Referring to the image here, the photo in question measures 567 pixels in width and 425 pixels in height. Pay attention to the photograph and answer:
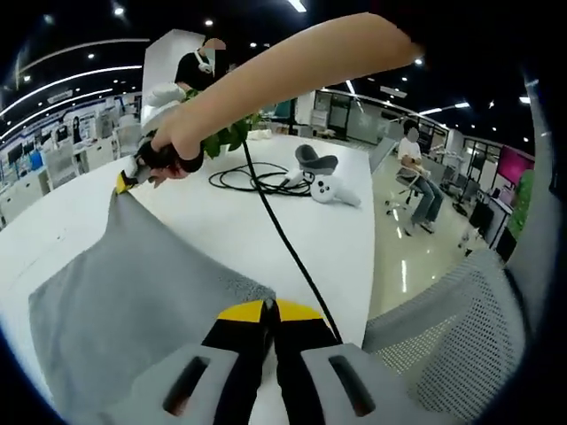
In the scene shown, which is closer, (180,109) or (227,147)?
(180,109)

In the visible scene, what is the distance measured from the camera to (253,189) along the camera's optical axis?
48.3 cm

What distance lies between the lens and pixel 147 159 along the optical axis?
20.9 cm

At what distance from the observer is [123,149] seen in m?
1.772

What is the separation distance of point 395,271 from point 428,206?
1.076m

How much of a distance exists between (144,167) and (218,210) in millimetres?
194

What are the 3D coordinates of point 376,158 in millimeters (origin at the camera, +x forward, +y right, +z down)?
(1010, 614, -357)

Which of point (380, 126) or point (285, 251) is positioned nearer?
point (285, 251)

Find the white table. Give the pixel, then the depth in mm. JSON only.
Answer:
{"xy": [221, 221], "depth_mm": 356}

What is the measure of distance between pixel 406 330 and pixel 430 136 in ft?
22.481

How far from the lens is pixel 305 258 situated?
0.295m

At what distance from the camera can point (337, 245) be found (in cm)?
33.2

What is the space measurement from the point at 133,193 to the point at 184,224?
0.257 metres

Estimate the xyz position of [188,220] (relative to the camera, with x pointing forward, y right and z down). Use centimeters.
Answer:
(34.6, -17.8, 0.8)

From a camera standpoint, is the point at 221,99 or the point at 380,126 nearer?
the point at 221,99

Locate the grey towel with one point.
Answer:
[133, 292]

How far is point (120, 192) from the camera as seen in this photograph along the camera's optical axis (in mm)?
230

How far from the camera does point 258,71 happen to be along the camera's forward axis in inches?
5.03

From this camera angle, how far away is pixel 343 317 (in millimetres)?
205
